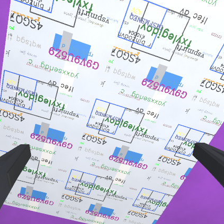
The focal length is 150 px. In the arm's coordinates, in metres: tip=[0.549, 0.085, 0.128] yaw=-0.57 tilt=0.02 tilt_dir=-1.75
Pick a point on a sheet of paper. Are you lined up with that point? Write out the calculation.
Sheet of paper: at (119, 91)
Where the gripper would land: (103, 113)
Error right in the picture ≈ 0.013 m
Error up in the picture ≈ 0.022 m
Picture right, in the arm's axes = (cos(yaw), sin(yaw)) = (cos(-0.57), sin(-0.57)) = (0.842, -0.540)
Picture up, in the arm's axes = (-sin(yaw), cos(yaw)) = (0.540, 0.842)
Move = error right × picture right + error up × picture up = 0.013 × (0.842, -0.540) + 0.022 × (0.540, 0.842) = (0.023, 0.012) m
New position = tip + move = (0.549, 0.085) + (0.023, 0.012) = (0.572, 0.097) m
Distance to move = √(0.023² + 0.012²) = 0.026 m
Lined up (within 0.02 m)? 0.026 ≥ 0.02, so no
